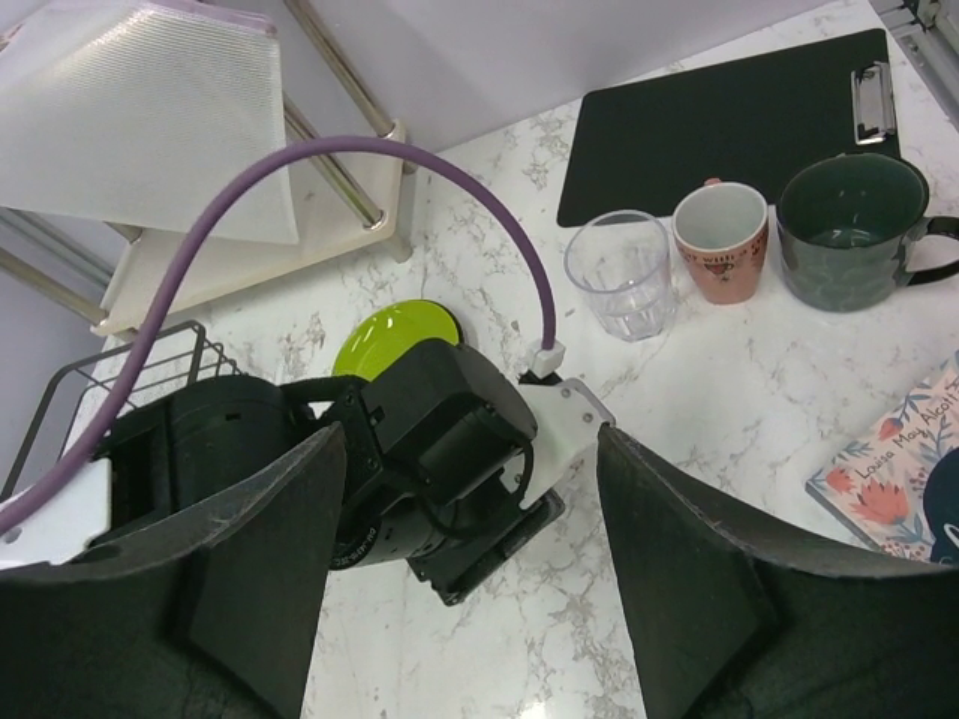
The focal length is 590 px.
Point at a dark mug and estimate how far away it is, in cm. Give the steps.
Pixel: (850, 210)
Edges: (860, 155), (877, 302)
Size in the image = sqrt((877 - 860)^2 + (302 - 155)^2) = 148 px
True size ≈ 10.8 cm
Depth = focal length * true size / size in the image = 590 * 10.8 / 148 = 43.1 cm
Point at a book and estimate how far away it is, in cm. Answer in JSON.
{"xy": [890, 486], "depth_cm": 36.5}
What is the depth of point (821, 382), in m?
0.436
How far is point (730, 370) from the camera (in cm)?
47.0
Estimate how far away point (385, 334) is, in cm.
63.7
